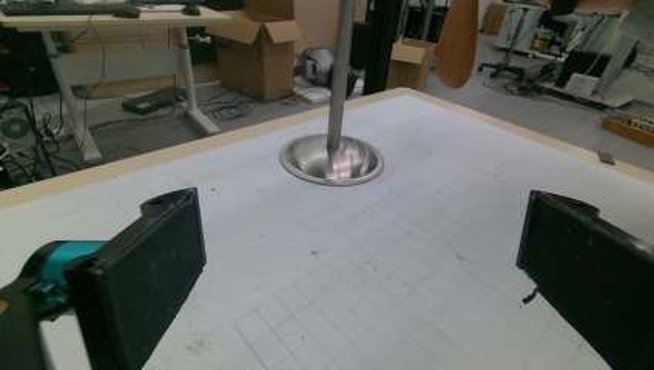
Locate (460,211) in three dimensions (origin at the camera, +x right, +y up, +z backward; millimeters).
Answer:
(161, -32, -403)

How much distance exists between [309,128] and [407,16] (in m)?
3.625

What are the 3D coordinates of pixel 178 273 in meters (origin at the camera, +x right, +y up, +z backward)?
(-0.034, -0.020, -0.075)

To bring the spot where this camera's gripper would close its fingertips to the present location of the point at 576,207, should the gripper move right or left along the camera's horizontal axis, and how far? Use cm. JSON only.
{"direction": "right", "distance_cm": 4.7}

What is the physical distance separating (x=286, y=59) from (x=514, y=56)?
126.26 inches

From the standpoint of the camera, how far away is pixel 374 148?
0.513 m

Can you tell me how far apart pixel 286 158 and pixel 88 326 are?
0.423 meters

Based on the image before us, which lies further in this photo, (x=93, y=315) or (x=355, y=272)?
(x=355, y=272)

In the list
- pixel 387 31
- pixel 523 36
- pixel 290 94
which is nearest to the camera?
pixel 387 31

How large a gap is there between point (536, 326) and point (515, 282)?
4.6cm

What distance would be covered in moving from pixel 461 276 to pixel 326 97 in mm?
2356

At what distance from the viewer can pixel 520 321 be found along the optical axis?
0.279m

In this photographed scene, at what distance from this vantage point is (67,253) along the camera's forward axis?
0.065 metres

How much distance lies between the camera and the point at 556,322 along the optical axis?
0.924 ft

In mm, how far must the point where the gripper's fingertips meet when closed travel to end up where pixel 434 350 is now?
195

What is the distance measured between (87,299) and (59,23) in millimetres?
1537

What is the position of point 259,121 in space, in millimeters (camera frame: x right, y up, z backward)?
(-434, 413, -2158)

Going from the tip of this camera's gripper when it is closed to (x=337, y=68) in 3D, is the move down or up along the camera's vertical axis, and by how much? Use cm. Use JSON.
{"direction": "up", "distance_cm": 15.2}

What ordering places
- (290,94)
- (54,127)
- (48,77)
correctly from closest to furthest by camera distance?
(54,127), (48,77), (290,94)

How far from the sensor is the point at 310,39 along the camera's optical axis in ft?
9.635

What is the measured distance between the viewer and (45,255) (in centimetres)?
6.5

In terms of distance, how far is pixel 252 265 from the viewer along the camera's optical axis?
12.14 inches

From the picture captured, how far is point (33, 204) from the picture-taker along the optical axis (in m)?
0.355

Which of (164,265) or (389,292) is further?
(389,292)

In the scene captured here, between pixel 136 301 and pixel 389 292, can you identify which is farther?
pixel 389 292

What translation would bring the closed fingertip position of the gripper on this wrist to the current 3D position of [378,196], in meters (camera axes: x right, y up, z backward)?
(0.054, -0.007, -0.303)

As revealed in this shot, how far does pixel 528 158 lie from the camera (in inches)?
21.35
